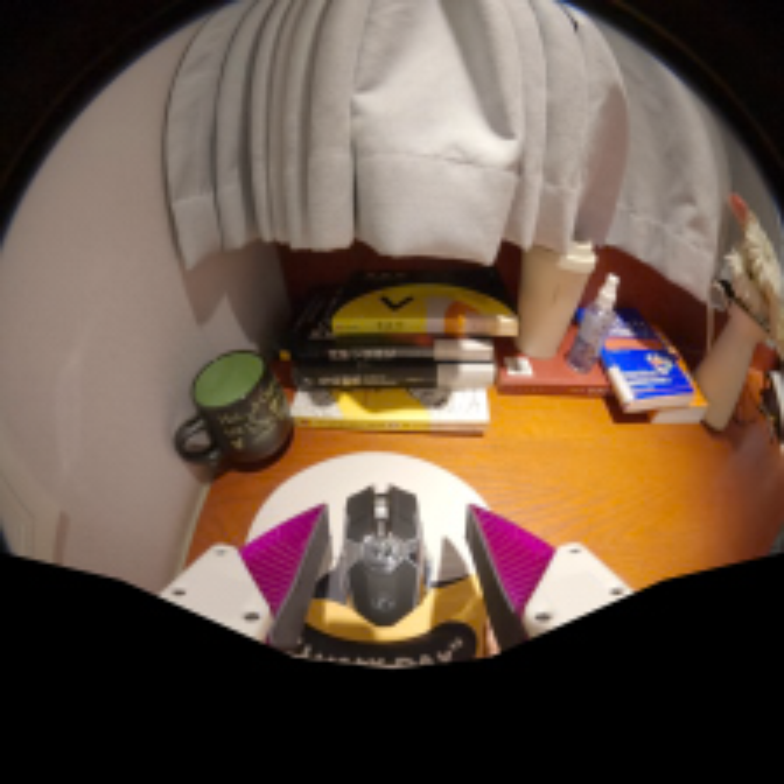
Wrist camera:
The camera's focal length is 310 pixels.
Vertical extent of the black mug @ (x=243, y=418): 0.100 m
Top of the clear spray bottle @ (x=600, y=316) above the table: 0.158 m
